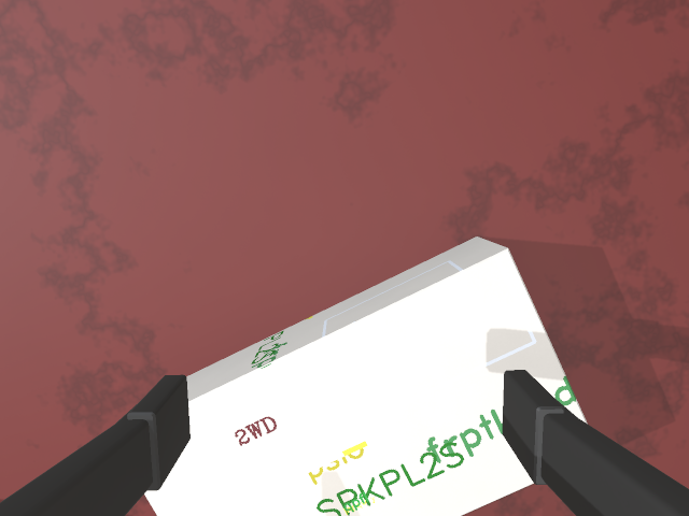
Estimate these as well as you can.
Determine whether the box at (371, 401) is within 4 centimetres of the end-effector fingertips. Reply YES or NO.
NO.
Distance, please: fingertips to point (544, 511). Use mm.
Approximately 235 millimetres.
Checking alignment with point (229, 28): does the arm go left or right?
left
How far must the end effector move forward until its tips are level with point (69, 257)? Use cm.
14.7 centimetres or so.
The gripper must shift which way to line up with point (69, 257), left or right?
Looks like left.
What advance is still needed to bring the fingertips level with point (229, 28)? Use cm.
14.6 centimetres from the fingertips.
